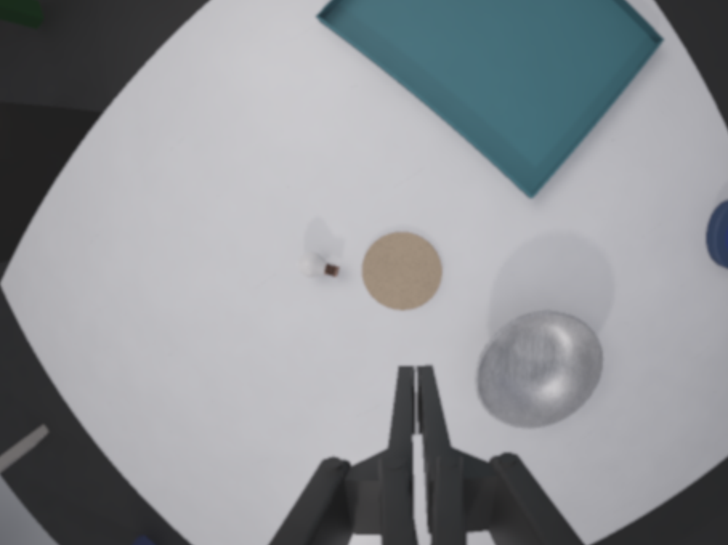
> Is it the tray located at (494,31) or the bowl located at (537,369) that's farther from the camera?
The bowl.
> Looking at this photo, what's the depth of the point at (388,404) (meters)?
0.478 m.
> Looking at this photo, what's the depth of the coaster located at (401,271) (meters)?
0.428 m.
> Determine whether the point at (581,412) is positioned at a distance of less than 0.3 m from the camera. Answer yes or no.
No.
